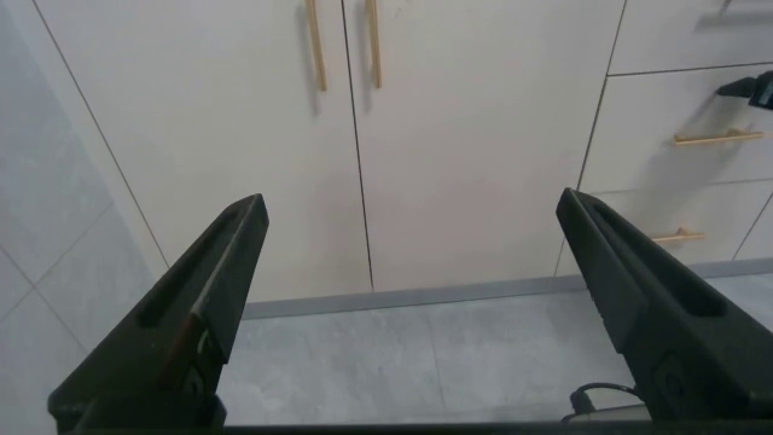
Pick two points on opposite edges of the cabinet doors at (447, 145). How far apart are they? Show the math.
True span ≈ 40.4 cm
Edge pixels: (360, 145), (585, 145)
Span in pixels = 585 − 360 = 225 px
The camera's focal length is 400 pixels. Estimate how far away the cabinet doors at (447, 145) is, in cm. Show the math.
Distance from the camera = focal length × true span / span in pixels = 400 × 40.4 / 225 = 71.8 cm
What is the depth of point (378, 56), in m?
0.571
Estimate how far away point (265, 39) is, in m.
0.556
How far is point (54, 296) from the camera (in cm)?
53.0
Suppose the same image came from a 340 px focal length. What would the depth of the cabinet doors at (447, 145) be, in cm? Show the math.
Distance from the camera = focal length × true span / span in pixels = 340 × 40.4 / 225 = 61.0 cm
